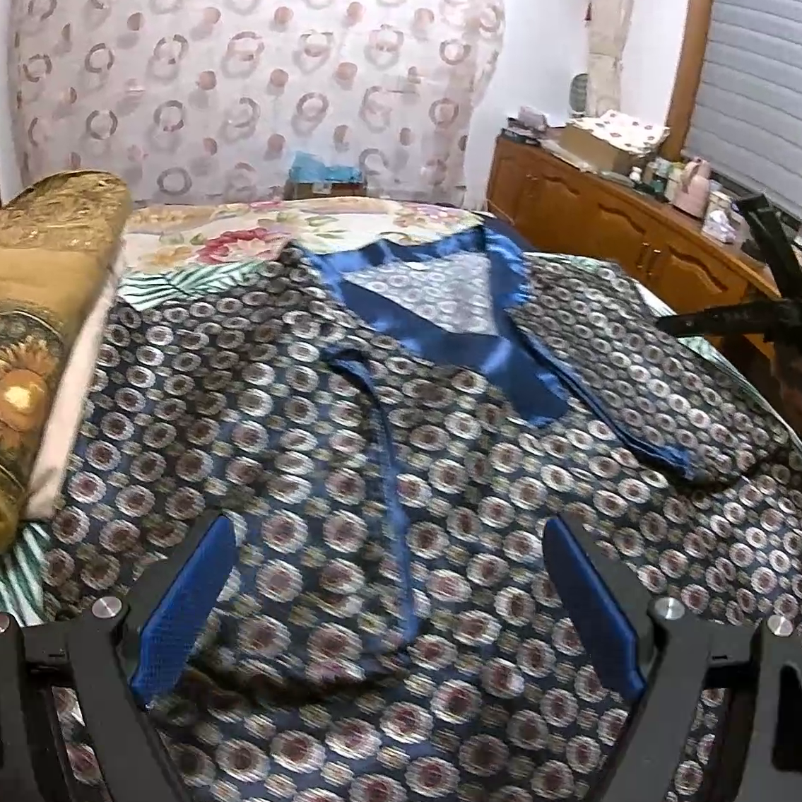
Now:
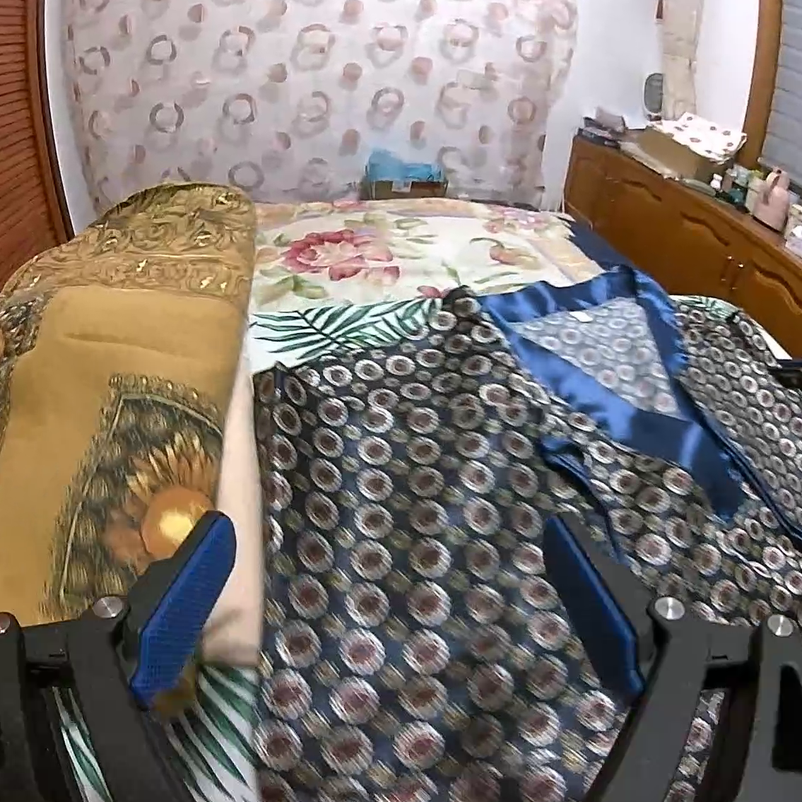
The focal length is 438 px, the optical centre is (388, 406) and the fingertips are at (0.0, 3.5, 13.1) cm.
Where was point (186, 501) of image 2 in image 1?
[28, 380]
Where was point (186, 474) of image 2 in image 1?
[31, 362]
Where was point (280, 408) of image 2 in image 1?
[112, 327]
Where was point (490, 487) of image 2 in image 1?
[268, 382]
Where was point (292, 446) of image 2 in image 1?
[117, 353]
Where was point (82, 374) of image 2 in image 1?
out of view
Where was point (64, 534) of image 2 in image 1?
out of view
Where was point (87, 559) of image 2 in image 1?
out of view
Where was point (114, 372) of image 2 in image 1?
out of view
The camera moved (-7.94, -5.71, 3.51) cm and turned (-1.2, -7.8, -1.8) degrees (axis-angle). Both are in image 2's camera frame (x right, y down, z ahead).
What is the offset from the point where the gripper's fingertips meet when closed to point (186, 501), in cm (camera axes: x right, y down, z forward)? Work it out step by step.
Same point in image 1: (28, 380)
Lens distortion: too large to triangulate
Depth by eye ≈ 14.6 cm
Right of the camera ≈ -7.4 cm
Down from the camera ≈ 3.5 cm
From the fingertips = (right, down, depth) - fingertips = (-7.4, 3.5, 14.6) - (0.0, 3.5, 13.1) = (-7.4, 0.0, 1.5) cm
Would the fingertips close on that exact spot? no
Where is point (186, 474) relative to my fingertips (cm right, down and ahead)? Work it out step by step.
Same point in image 1: (31, 362)
Lens distortion: too large to triangulate
Depth by eye ≈ 15.1 cm
Right of the camera ≈ -7.6 cm
Down from the camera ≈ 2.6 cm
From the fingertips = (right, down, depth) - fingertips = (-7.6, 2.6, 15.1) - (0.0, 3.5, 13.1) = (-7.6, -0.9, 2.0) cm
Would the fingertips close on that exact spot? no
